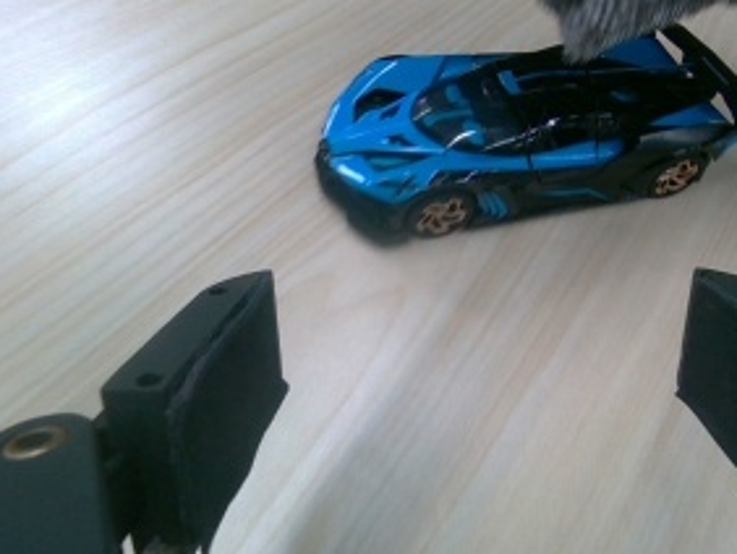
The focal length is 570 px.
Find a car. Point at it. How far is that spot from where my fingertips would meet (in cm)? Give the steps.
Where the fingertips would meet: pixel (478, 302), depth ≈ 11.2 cm
Car: pixel (474, 137), depth ≈ 18.3 cm
Forward = object depth − fingertip depth = 18.3 − 11.2 = 7.1 cm
Right of the fingertips ≈ 0.6 cm
Down from the fingertips ≈ -4.9 cm
Straight-line distance = √(forward² + right² + down²) = √(7.1² + 0.6² + (-4.9)²) = 8.6 cm
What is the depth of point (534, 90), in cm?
19.0
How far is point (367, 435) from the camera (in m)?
0.148
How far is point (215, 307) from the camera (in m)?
0.084
